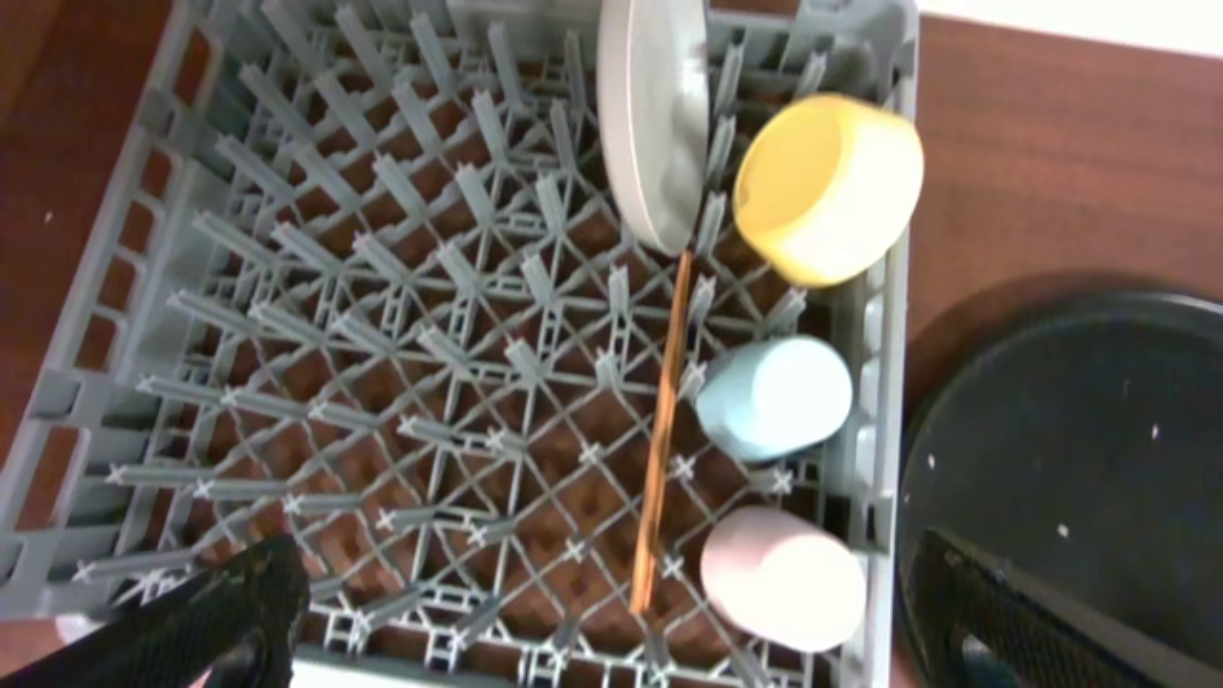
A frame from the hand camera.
Looking through the camera, the yellow bowl is about 34.4 centimeters away.
Going straight from the pink cup near [778, 580] to the yellow bowl near [832, 188] covers 21.2 centimeters.
Of the light blue cup near [774, 396] and the chopsticks, the shallower in depth is the light blue cup.
Width-wise, the yellow bowl comes in at 11.1 centimeters.
Measured point to point, the light blue cup near [774, 396] and the chopsticks near [662, 430] are 10.0 centimeters apart.
